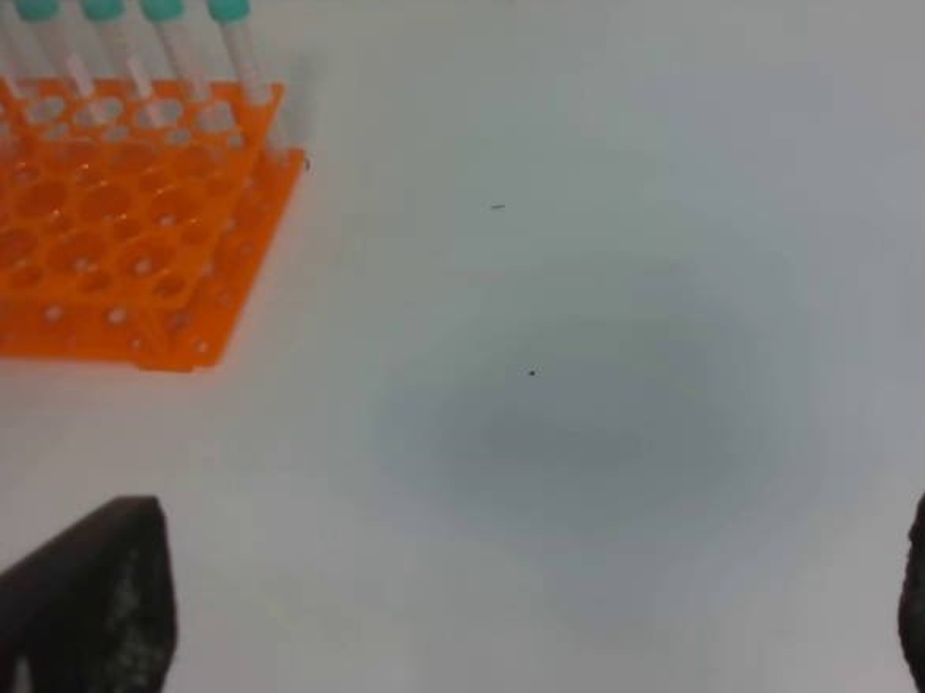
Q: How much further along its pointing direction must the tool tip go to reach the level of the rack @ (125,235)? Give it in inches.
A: Still 14.2in.
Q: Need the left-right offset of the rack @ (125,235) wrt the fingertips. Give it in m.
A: That's 0.192m left.
